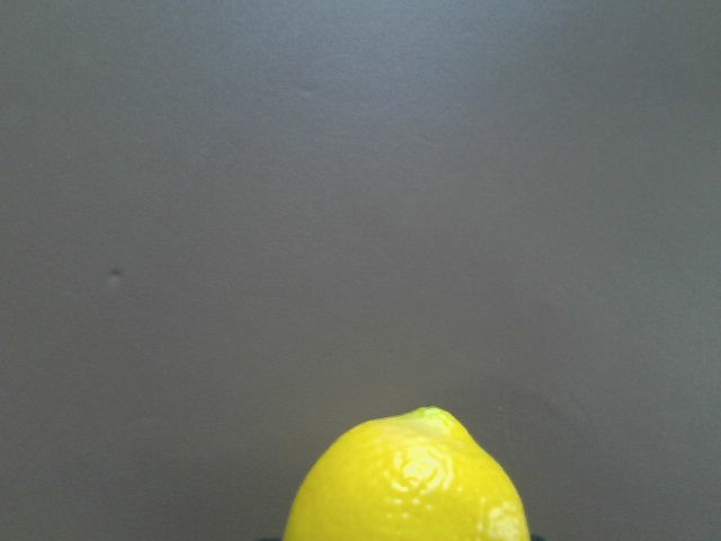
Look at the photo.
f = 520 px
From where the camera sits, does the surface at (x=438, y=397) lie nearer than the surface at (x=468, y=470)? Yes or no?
No.
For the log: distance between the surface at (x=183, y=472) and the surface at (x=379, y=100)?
0.155 m.
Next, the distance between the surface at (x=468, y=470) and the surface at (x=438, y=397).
0.062 m.
